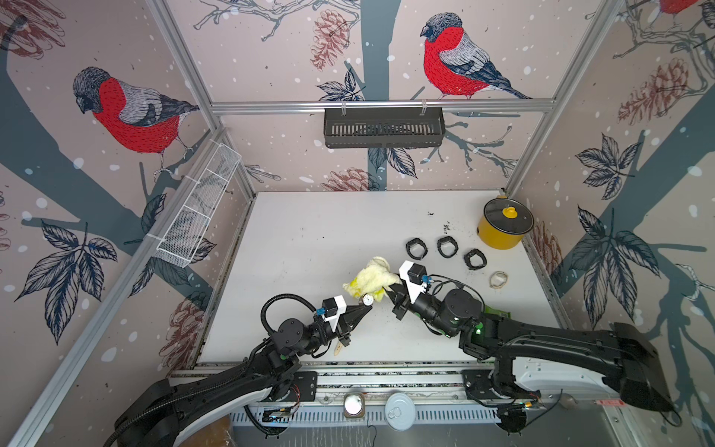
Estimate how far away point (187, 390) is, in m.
0.484
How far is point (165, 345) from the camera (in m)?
0.762
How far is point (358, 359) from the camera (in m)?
0.802
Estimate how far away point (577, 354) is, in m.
0.457
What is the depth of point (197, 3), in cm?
73.8
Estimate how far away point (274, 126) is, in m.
1.036
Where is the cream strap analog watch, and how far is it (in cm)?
(497, 279), 95.9 cm
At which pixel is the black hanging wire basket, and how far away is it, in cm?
(376, 127), 107.9 cm
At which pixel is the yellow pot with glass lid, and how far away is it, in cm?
(504, 221), 97.5 cm
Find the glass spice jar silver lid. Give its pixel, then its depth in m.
(353, 402), 0.636 m
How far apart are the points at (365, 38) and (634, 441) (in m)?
1.308
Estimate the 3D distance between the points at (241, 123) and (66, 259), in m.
0.662
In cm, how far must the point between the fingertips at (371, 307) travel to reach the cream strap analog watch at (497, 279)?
53.0
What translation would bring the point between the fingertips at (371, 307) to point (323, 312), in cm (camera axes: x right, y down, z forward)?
-10.5, -2.1, -9.7
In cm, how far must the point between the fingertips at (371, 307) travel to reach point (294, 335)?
20.0
